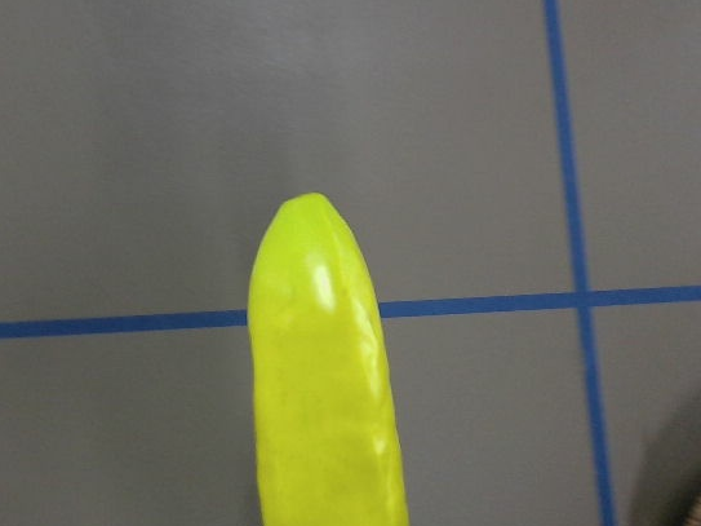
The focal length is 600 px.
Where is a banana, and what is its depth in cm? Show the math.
Pixel: (329, 458)
Edges: (254, 385), (388, 370)
Size in the image = sqrt((388 - 254)^2 + (385 - 370)^2) = 135 px
Real size ≈ 3.3 cm
Depth = focal length * real size / size in the image = 600 * 3.3 / 135 = 14.7 cm
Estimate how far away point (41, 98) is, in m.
0.384
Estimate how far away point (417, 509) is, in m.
0.376
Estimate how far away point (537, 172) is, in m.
0.392
